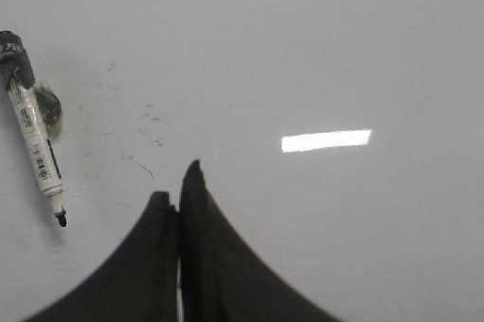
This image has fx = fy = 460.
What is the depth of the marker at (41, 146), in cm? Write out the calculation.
Actual size ≈ 13.1 cm
Edges: (1, 31), (65, 213)
Size in the image = √((65 − 1)² + (213 − 31)²) = 193 px
Distance from the camera = focal length × actual size / size in the image = 460 × 13.1 / 193 = 31.2 cm
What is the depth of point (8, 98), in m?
0.336
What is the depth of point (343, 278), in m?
0.318
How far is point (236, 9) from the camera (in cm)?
34.4
